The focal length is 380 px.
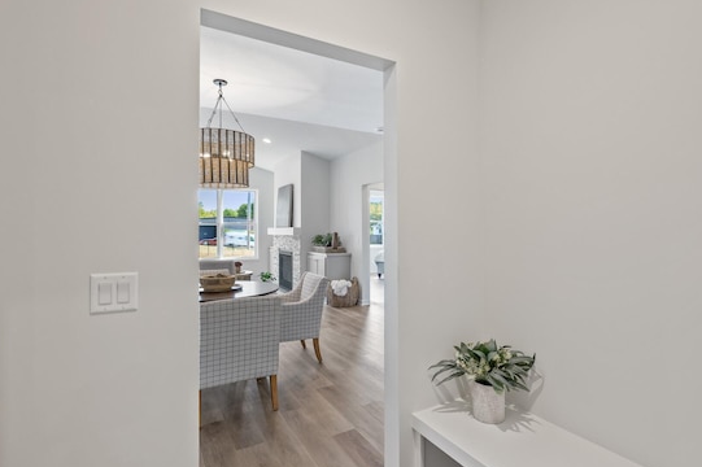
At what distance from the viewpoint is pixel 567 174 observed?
1528 millimetres

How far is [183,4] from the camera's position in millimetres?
1275

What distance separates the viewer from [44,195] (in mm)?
1110

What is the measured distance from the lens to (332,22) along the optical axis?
1540 mm

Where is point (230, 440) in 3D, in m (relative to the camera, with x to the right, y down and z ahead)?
(-0.75, 1.30, 2.43)

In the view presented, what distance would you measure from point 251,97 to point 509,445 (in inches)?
158

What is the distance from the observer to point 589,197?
56.8 inches

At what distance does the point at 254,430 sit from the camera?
255 cm

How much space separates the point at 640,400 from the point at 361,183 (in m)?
5.52

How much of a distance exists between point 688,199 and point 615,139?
33 centimetres

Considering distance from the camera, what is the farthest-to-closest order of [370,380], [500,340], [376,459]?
[370,380] → [376,459] → [500,340]

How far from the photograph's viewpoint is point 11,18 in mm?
1074

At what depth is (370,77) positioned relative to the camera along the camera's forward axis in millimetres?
3462

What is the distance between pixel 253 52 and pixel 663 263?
9.68ft

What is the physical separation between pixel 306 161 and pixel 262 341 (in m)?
5.12

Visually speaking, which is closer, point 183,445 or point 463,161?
point 183,445

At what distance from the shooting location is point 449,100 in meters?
1.83

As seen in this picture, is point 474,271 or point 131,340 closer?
point 131,340

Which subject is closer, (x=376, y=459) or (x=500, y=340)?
(x=500, y=340)

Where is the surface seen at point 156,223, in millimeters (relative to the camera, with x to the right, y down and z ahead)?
(-614, -32, 1233)

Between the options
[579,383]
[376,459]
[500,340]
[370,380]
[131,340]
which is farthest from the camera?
[370,380]

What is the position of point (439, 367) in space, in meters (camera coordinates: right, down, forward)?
(0.43, 0.65, 1.82)

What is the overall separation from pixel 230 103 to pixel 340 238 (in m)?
3.36
